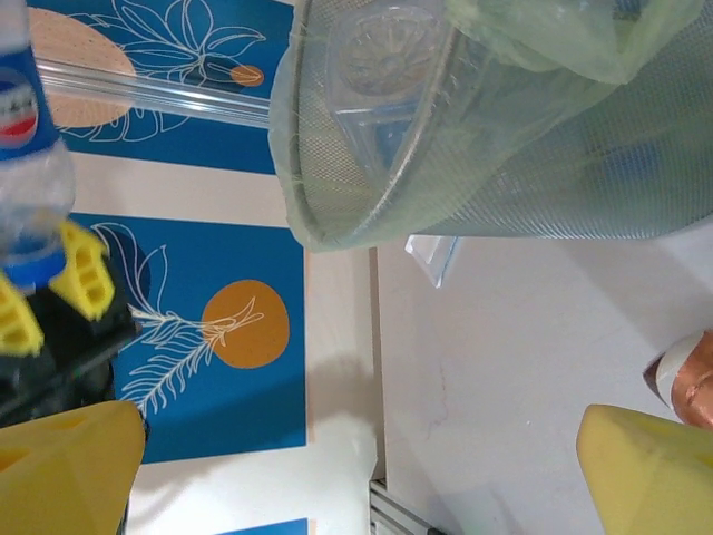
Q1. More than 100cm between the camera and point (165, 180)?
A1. No.

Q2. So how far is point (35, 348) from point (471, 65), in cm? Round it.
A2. Around 25cm, point to point.

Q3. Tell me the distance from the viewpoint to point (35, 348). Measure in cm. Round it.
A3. 23cm from the camera.

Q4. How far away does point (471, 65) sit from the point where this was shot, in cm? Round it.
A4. 16cm.

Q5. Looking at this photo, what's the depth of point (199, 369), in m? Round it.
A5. 0.76m or so.

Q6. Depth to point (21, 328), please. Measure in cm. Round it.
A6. Looks like 22cm.

